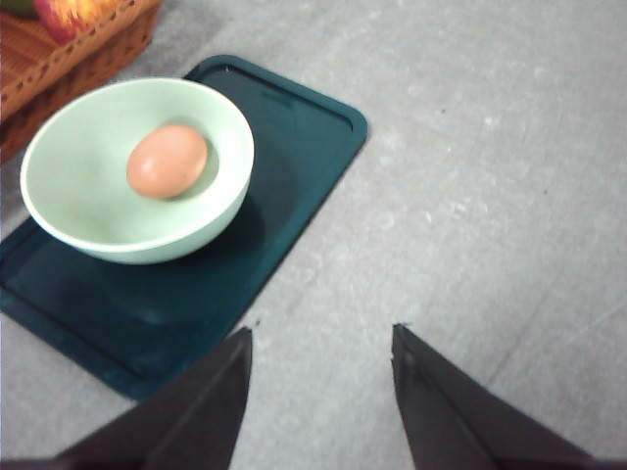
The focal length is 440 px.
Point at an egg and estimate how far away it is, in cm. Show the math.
Position in the image: (167, 164)
Edges: (127, 162), (206, 162)
Size in pixels = 206 - 127 = 79 px
Real size ≈ 5.2 cm
Distance from the camera = focal length · real size / size in pixels = 440 · 5.2 / 79 = 29.0 cm
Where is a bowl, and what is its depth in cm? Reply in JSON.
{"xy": [76, 193], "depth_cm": 29.3}
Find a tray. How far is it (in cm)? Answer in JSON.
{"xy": [135, 323], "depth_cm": 27.5}
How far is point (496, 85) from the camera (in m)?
0.401
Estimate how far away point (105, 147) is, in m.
0.308
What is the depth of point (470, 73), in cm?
40.9
